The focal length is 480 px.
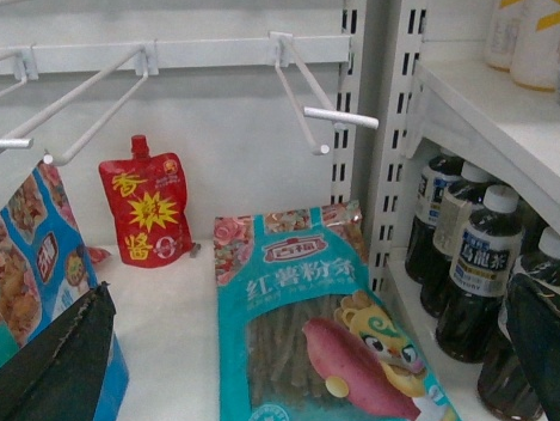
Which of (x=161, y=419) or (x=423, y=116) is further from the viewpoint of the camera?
(x=423, y=116)

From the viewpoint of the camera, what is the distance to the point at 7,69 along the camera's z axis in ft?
1.65

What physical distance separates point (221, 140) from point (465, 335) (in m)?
0.36

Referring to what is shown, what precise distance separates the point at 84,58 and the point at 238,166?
0.23 meters

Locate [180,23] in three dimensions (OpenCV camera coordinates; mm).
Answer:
(-109, -205, 515)

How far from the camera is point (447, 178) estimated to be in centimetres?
57.8

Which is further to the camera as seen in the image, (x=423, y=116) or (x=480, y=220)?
(x=423, y=116)

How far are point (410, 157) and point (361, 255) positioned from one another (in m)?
0.15

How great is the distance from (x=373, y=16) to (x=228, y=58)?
0.19 m

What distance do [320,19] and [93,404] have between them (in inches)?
20.51

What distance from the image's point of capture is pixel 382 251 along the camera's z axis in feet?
2.40

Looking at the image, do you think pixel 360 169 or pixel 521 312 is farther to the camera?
pixel 360 169

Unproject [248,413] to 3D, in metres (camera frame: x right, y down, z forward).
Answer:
(-0.027, 0.172, 0.410)

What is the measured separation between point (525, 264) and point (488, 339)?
0.446 ft

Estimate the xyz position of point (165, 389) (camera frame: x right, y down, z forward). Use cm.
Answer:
(-10.9, 17.0, 45.5)

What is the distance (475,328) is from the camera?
1.733 feet

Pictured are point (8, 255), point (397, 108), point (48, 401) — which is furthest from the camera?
point (397, 108)

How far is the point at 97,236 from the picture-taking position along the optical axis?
638 mm

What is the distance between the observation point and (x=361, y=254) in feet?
1.96

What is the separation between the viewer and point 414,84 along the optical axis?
1.912ft

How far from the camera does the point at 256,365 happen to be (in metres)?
0.45

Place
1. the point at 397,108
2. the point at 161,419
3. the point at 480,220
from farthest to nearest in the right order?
the point at 397,108, the point at 480,220, the point at 161,419

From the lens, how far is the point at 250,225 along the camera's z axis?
65.2cm
